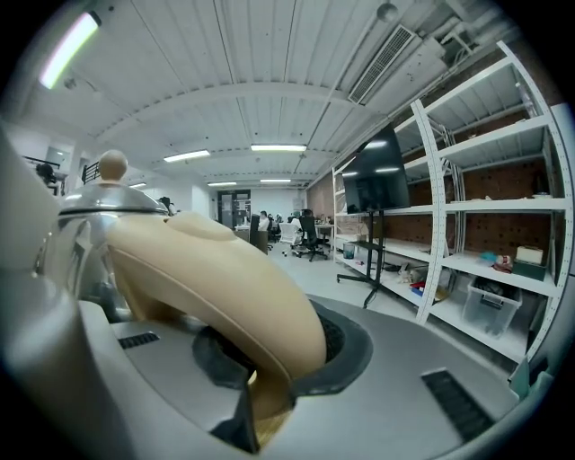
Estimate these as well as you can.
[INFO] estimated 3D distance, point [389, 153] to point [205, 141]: 369 cm
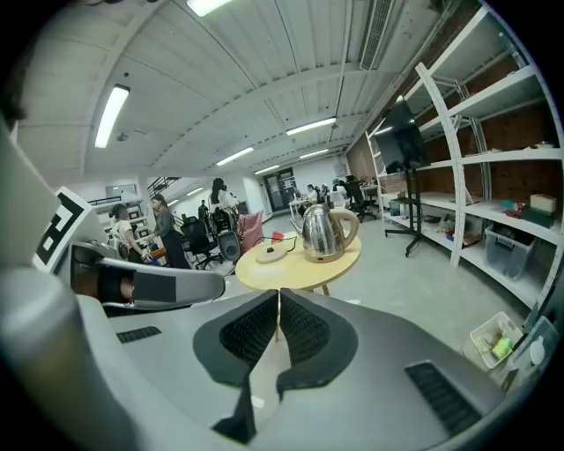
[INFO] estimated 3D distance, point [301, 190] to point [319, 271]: 513 cm
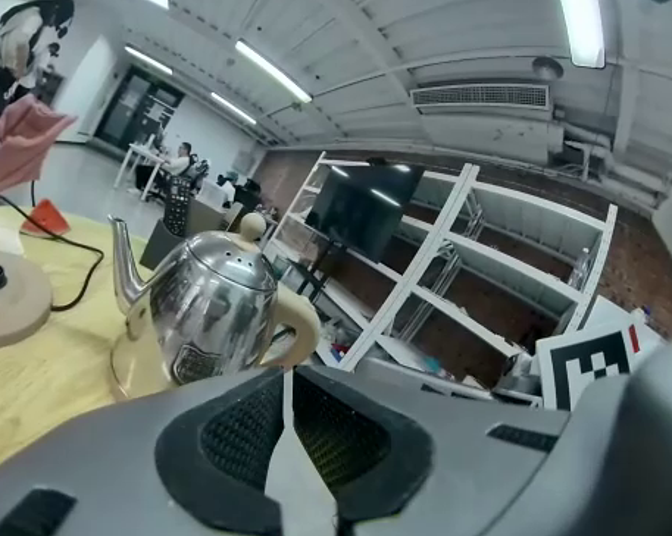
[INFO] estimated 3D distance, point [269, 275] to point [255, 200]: 279 cm
